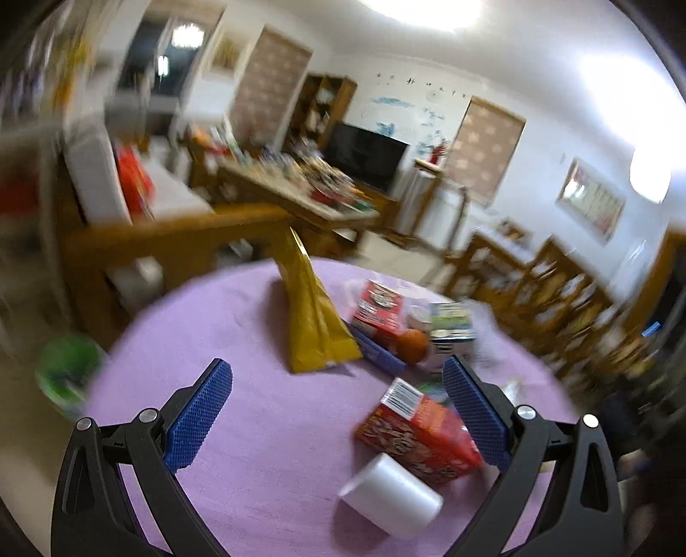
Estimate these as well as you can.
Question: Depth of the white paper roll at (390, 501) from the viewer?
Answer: Roughly 119 mm.

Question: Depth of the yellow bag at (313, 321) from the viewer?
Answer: Roughly 258 mm.

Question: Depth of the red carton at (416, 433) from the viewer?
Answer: Roughly 164 mm.

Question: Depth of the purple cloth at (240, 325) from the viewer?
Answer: Roughly 241 mm.

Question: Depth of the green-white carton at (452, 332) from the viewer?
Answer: Roughly 265 mm.

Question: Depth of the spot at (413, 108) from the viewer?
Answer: Roughly 3117 mm.

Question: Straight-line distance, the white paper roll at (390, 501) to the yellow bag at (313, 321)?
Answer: It's about 178 mm.

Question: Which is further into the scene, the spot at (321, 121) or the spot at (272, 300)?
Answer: the spot at (321, 121)

